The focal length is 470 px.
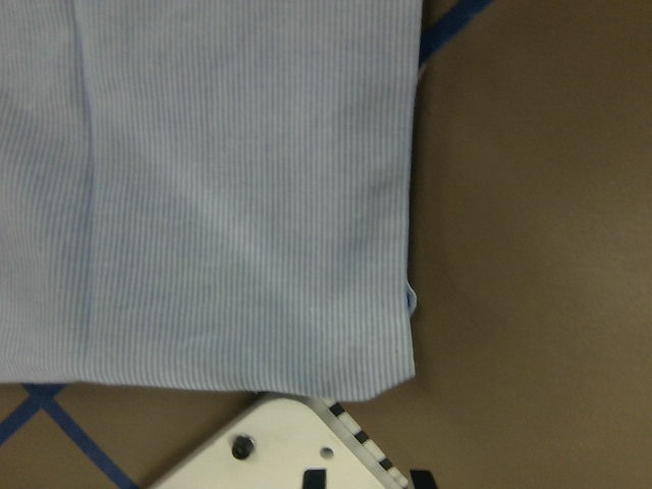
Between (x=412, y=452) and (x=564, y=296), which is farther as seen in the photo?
(x=412, y=452)

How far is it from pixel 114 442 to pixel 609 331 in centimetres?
26.5

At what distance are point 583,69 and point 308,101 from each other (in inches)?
4.71

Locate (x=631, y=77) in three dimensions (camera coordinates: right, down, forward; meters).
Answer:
(0.130, -0.071, 0.201)

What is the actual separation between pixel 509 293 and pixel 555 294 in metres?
0.021

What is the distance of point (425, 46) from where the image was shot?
0.688 feet

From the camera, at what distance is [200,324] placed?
23.5cm

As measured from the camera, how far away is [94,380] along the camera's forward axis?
24.2 cm

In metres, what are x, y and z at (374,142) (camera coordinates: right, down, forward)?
(0.021, -0.046, 0.213)

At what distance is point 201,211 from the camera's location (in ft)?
0.737

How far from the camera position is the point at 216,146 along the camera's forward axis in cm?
22.1

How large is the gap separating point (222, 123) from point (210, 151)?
0.046 feet

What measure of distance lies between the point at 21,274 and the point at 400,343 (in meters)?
0.193

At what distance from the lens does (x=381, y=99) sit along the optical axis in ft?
0.691

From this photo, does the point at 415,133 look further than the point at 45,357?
No

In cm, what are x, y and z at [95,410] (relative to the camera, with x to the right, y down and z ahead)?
(-12.9, 9.3, 26.1)

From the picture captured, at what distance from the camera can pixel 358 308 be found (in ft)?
0.738

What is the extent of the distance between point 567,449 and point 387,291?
0.397 ft

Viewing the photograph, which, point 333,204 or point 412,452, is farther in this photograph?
point 412,452

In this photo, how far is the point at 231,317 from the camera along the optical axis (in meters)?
0.233

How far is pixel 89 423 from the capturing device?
0.263m
